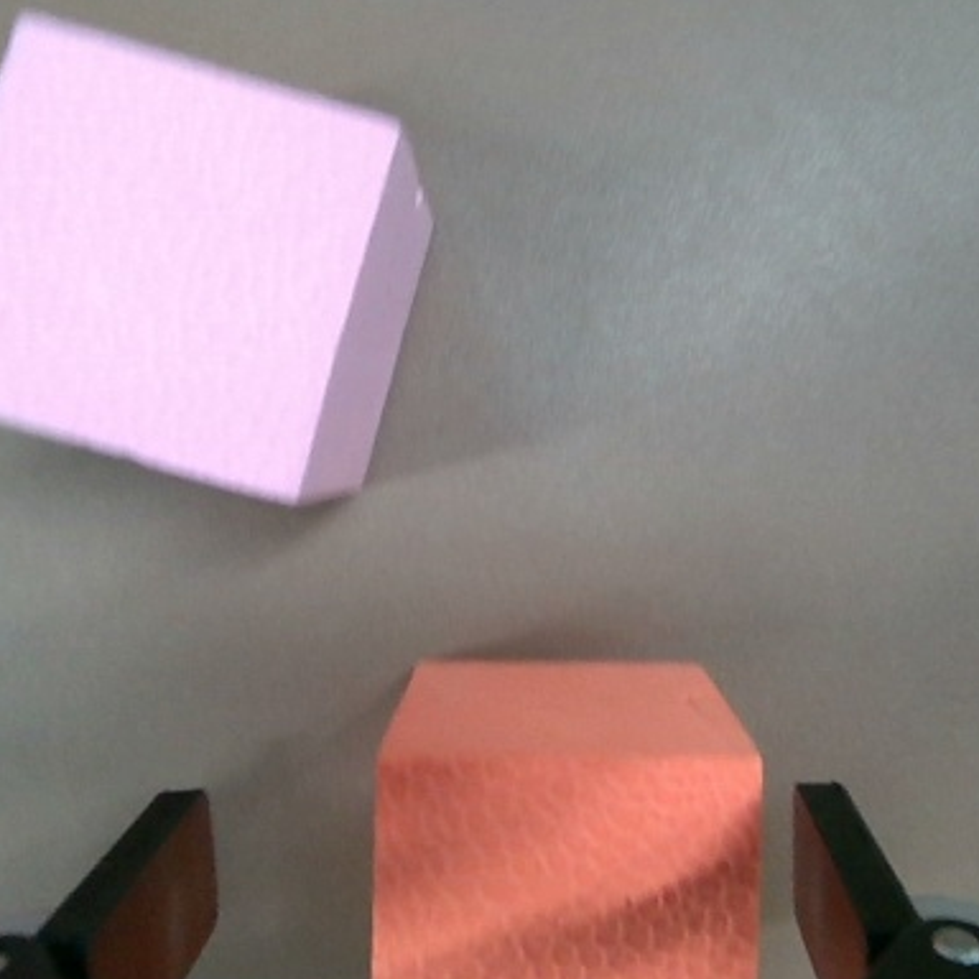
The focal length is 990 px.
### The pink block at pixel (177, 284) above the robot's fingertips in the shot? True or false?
True.

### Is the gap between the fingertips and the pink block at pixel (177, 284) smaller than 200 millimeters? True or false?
true

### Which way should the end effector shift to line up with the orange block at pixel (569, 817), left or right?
Easy: right.

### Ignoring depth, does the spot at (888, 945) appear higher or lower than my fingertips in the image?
In the image, the spot at (888, 945) appears lower than the fingertips.

